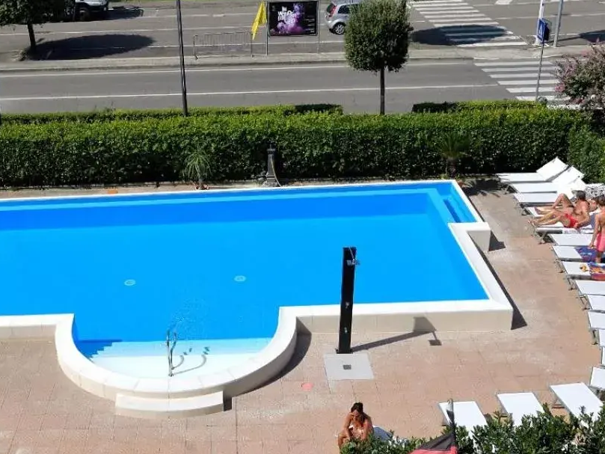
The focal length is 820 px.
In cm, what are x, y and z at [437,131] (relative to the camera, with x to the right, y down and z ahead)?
(304, -218, 1929)

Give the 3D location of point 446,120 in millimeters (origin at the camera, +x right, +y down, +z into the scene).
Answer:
(3267, -2440, 19472)

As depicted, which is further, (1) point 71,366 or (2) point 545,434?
(1) point 71,366

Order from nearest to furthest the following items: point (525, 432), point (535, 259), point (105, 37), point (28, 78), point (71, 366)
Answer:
1. point (525, 432)
2. point (71, 366)
3. point (535, 259)
4. point (28, 78)
5. point (105, 37)

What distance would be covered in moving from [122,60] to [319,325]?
21.1m

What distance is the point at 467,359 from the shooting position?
42.5ft

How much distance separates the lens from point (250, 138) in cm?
1895

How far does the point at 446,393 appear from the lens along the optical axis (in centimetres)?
1214

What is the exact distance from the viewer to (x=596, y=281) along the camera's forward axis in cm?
1450

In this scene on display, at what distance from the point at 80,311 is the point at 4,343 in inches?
68.9

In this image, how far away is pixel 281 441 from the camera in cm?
1099

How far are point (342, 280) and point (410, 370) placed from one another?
178 centimetres

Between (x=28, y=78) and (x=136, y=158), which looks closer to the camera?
(x=136, y=158)

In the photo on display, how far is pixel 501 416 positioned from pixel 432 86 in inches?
738

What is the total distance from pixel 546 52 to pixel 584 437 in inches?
970

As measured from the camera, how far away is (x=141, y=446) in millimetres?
10741

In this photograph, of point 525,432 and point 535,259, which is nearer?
point 525,432

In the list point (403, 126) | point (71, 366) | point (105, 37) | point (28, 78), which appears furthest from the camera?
point (105, 37)

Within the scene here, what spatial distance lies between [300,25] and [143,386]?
24.2 metres

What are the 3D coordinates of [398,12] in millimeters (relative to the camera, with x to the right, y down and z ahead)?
(2276, -5181, 20323)

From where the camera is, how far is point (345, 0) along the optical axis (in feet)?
124

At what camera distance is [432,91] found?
27.4 metres

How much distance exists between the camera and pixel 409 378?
12.5 meters
